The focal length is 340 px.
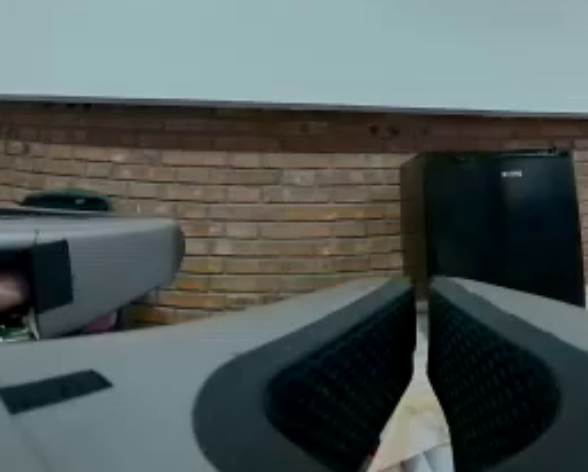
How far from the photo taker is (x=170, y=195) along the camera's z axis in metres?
1.278

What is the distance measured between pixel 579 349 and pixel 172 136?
1.348 metres

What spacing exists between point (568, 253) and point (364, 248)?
26.35 inches

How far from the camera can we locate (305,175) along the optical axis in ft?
4.031

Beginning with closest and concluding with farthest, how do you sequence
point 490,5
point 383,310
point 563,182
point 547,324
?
point 547,324, point 383,310, point 563,182, point 490,5

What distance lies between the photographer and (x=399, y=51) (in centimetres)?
103.1

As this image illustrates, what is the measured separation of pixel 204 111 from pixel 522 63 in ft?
4.011

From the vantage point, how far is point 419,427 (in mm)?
628

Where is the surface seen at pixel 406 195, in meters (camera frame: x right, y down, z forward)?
(0.333, -0.112, 1.026)

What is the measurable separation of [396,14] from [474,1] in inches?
13.51

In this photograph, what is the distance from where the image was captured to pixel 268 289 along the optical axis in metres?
1.273

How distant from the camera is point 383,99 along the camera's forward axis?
105.4cm

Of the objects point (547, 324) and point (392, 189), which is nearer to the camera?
point (547, 324)

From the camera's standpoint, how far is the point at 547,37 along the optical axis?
967 millimetres

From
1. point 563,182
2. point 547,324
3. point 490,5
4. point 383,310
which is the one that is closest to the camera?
point 547,324

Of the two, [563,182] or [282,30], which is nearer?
[563,182]

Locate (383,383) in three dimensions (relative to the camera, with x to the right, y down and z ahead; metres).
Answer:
(0.024, 0.046, 0.107)

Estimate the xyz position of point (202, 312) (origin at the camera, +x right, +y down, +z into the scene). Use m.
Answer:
(-0.314, 0.265, 1.299)

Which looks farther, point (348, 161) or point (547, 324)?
point (348, 161)

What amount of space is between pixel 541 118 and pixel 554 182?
25.76 inches

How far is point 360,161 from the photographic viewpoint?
1.207 meters

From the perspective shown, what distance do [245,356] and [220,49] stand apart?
3.957 ft

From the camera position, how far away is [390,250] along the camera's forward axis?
4.020ft
